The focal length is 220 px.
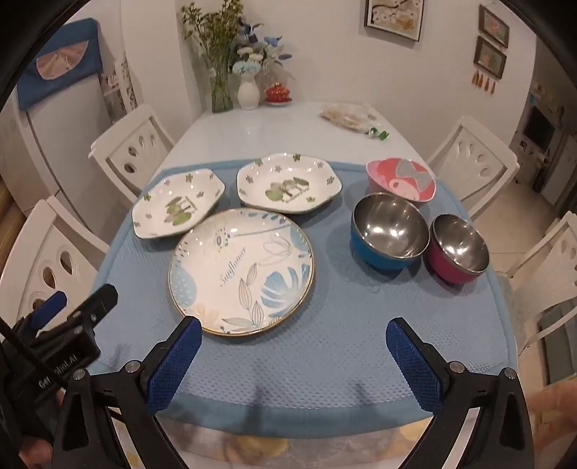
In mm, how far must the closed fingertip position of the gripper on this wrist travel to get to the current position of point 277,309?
135

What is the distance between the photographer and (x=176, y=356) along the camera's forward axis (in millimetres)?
78

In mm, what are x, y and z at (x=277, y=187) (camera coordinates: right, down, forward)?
(-24, -125, 402)

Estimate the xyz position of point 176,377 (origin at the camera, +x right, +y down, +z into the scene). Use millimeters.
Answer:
(-49, 53, 75)

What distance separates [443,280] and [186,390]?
1.297ft

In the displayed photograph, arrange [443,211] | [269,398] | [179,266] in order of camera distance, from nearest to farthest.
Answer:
1. [269,398]
2. [179,266]
3. [443,211]

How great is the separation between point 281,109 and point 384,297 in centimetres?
81.5

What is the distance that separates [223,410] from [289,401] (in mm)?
76

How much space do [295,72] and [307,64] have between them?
6.9 cm

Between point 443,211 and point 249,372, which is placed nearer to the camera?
point 249,372

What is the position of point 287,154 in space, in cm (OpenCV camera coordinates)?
(-0.5, -21.0, 43.4)

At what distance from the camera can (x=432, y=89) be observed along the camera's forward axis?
708 mm

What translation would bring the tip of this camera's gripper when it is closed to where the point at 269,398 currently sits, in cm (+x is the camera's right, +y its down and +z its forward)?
(-2.4, 12.3, 7.8)

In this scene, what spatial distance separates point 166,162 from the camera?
20.61 inches

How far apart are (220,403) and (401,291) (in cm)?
28.1

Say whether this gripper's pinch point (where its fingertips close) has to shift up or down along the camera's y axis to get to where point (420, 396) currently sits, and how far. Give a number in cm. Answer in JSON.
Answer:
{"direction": "down", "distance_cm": 2.3}

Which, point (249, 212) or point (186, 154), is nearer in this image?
point (249, 212)

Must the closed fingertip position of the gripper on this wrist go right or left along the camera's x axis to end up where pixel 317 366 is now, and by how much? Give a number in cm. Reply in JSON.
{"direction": "right", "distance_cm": 3.1}

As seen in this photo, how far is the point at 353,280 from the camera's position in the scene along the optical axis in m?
0.304

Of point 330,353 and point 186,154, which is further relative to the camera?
point 186,154

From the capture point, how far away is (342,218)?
37.3 centimetres

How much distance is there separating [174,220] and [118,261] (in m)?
0.134

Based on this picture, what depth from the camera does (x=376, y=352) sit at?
0.242m

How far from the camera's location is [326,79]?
0.750 meters

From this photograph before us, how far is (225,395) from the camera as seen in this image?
0.671ft

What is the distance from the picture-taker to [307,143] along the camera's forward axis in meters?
0.560

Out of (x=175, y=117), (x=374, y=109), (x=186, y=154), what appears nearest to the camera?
(x=186, y=154)
